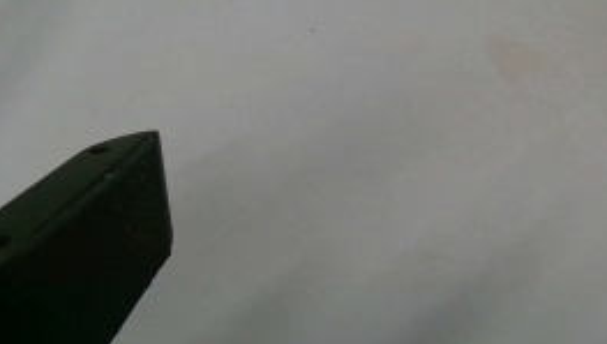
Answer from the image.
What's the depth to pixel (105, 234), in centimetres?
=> 7.8
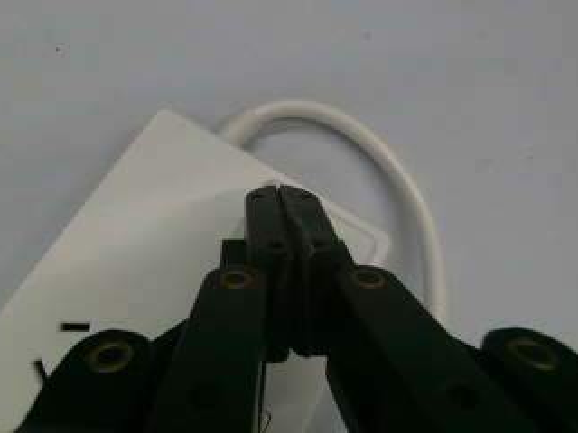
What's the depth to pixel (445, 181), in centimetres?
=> 15.9
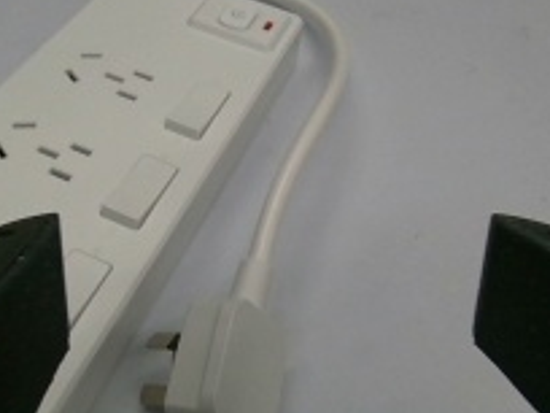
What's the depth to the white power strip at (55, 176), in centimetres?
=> 18.7
